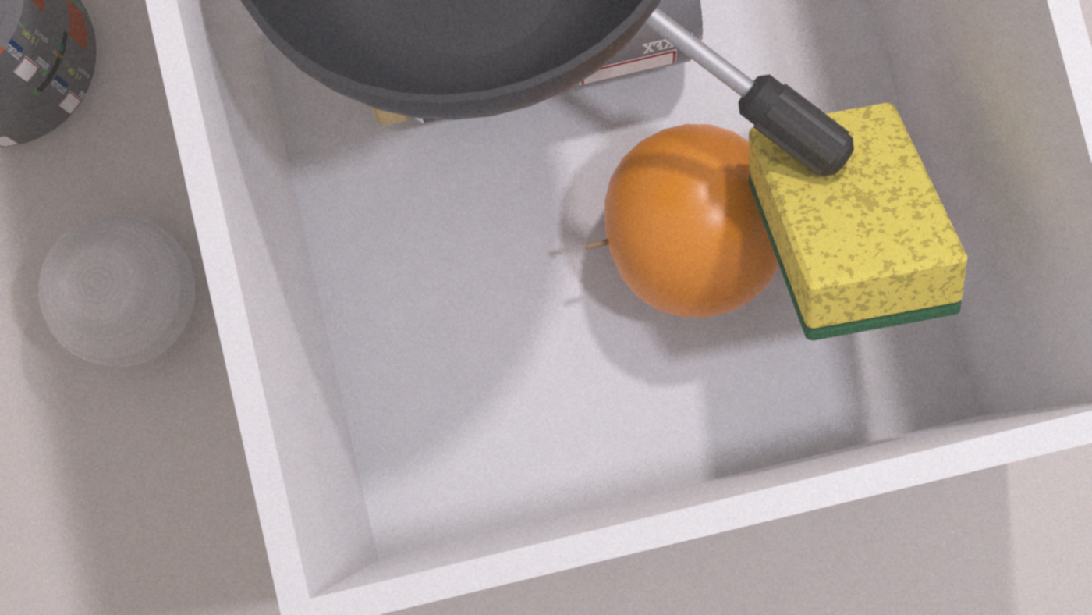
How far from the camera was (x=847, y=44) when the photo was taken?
766 mm

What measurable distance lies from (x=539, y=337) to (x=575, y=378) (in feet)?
0.082

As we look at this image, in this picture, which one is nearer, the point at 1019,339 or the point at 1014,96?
the point at 1014,96

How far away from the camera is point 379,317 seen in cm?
75.4

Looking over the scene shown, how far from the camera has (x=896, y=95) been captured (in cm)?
76.3

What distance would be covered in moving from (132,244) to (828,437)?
31.9cm

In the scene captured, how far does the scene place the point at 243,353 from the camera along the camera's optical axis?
1.756ft

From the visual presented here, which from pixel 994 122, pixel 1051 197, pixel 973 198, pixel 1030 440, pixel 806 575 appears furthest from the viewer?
pixel 806 575

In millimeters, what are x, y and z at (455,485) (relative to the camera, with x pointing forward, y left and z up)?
(747, 41, -80)

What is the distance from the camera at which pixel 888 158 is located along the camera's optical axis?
64.0cm

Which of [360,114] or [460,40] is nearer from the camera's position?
[460,40]

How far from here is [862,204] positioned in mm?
624

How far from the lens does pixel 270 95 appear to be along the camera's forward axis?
751mm

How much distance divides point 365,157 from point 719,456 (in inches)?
8.35

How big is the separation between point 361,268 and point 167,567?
0.161 m

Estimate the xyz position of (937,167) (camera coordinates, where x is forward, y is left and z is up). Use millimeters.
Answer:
(724, -171, 61)

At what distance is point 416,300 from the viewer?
755 millimetres
